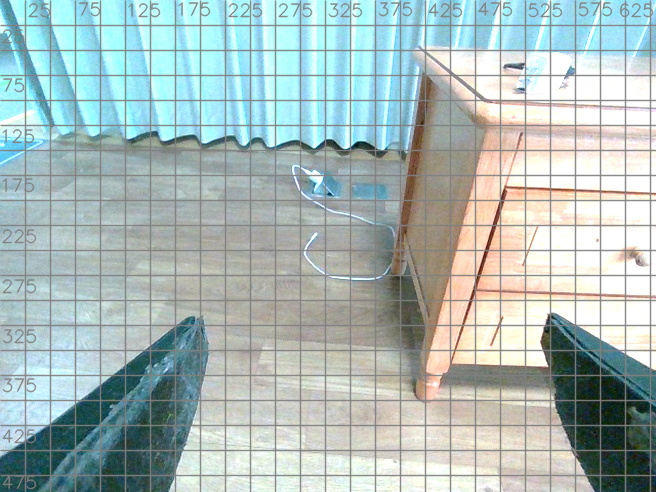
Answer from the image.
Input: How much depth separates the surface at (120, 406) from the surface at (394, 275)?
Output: Roughly 0.953 meters farther from the camera.
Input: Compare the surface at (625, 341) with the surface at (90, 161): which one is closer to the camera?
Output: Going with the surface at (625, 341).
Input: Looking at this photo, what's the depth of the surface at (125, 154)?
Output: About 1.616 meters from the camera.
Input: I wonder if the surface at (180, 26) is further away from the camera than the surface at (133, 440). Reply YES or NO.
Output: YES
